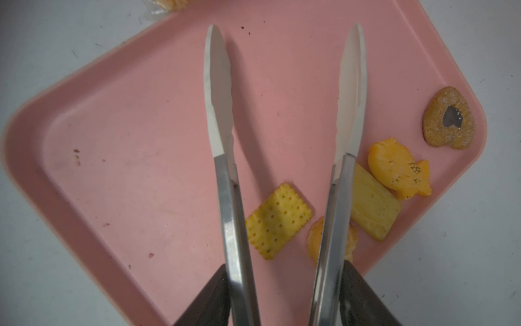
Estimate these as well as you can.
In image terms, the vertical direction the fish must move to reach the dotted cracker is down.
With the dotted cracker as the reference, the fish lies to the right in the picture.
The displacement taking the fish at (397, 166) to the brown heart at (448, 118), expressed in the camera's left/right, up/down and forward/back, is 0.078m right, 0.052m up and 0.029m forward.
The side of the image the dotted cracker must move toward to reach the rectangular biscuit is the right.
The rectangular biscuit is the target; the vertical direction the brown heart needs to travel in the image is down.
